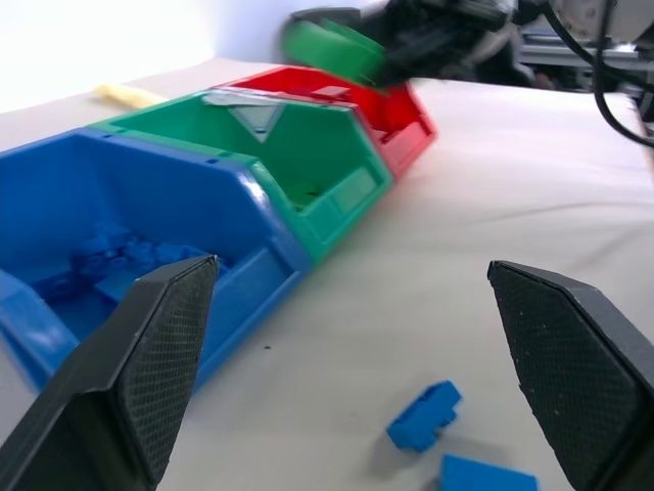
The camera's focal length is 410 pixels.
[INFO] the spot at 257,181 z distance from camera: 202mm
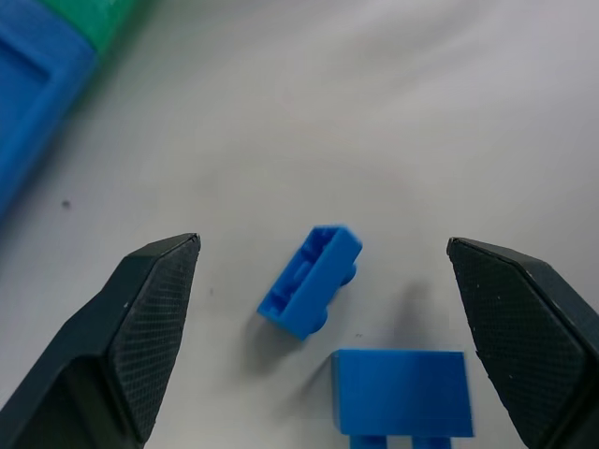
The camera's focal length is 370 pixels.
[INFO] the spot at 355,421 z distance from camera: 91mm
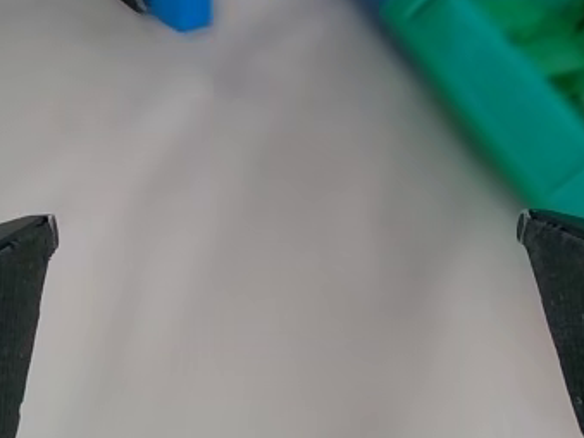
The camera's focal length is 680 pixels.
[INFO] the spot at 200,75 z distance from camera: 275mm
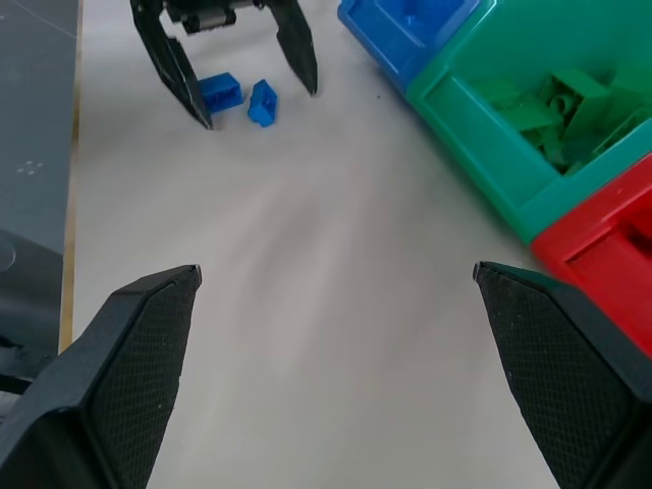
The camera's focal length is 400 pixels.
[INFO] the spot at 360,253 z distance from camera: 204mm
